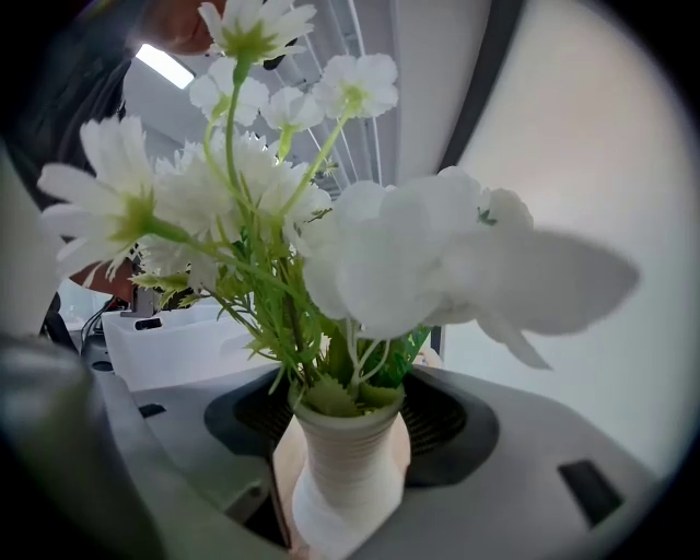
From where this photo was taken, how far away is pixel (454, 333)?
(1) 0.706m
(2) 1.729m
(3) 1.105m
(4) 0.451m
3
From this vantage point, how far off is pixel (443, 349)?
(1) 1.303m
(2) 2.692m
1
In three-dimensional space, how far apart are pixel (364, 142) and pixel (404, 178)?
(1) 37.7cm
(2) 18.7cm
1
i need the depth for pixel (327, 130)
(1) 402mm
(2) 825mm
2
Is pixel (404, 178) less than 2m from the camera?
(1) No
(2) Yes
2
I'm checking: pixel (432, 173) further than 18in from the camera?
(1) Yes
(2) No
1
